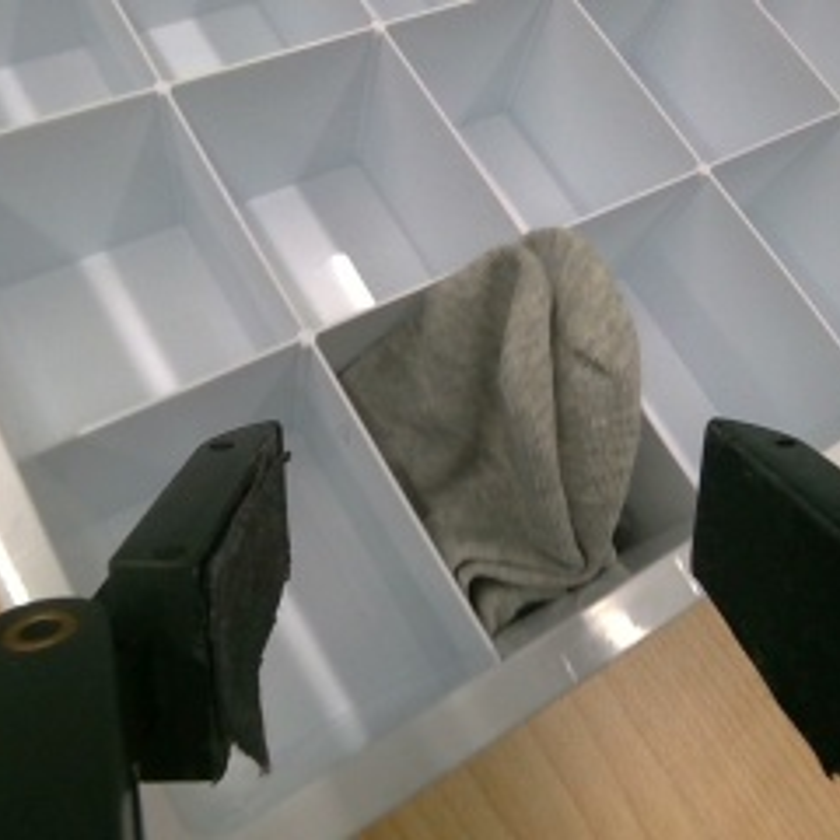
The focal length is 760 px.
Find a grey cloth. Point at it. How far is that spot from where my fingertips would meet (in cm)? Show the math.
Where the fingertips would meet: at (489, 464), depth ≈ 11.2 cm
Grey cloth: at (512, 421), depth ≈ 14.8 cm
Forward = object depth − fingertip depth = 14.8 − 11.2 = 3.6 cm
Right of the fingertips ≈ 0.7 cm
Down from the fingertips ≈ -0.6 cm
Total distance = √(forward² + right² + down²) = √(3.6² + 0.7² + (-0.6)²) = 3.7 cm
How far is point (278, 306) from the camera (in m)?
0.17
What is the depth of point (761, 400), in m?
0.22
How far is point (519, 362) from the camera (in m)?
0.15
